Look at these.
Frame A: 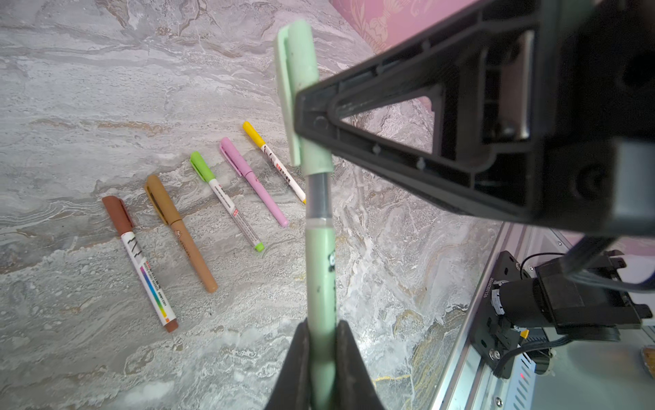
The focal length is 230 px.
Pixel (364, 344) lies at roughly 27.5cm from the camera.
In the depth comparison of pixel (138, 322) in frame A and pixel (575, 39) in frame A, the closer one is pixel (575, 39) in frame A.
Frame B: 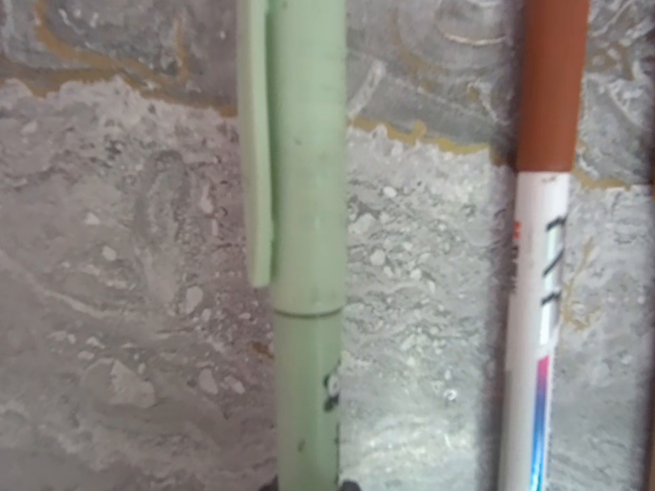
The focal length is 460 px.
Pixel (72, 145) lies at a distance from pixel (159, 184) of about 1.7cm.
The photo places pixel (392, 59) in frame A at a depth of 7.9cm.
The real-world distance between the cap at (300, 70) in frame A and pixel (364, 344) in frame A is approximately 28.5cm.
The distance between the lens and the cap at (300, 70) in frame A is 8.7cm.
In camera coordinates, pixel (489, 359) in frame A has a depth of 32.3cm.
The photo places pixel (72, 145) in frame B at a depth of 8.7cm.
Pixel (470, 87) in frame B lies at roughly 10.1cm from the camera.
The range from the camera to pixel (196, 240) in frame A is 25.5cm.
